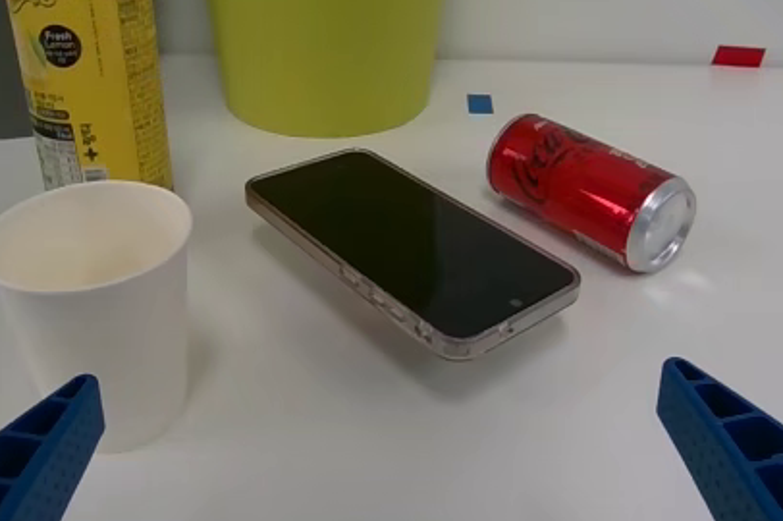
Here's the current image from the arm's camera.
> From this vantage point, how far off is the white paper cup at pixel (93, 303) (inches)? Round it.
approximately 9 in
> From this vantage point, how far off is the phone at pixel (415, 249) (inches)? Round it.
approximately 13 in
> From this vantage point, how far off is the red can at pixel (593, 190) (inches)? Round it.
approximately 15 in
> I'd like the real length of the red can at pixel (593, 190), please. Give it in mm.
approximately 115 mm
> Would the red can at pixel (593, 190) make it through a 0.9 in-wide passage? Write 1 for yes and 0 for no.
0
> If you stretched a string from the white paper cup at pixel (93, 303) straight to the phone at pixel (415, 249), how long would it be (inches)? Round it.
approximately 6 in
